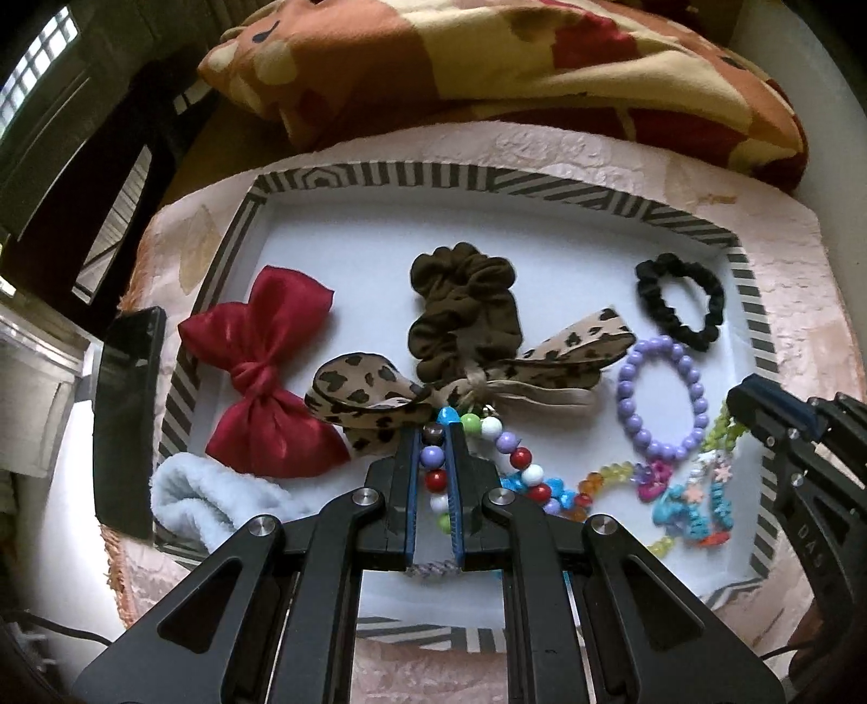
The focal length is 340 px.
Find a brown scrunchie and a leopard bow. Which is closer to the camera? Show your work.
Brown scrunchie: pixel (465, 284), depth ≈ 15.0 cm
Leopard bow: pixel (359, 392), depth ≈ 11.1 cm
Compare the depths: 11.1 < 15.0
Answer: leopard bow
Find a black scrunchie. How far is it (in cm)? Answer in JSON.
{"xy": [670, 265], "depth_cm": 16.3}
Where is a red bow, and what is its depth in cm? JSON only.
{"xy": [269, 434], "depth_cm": 13.7}
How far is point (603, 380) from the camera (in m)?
0.153
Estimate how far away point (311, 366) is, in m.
0.162
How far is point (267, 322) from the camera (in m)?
0.152
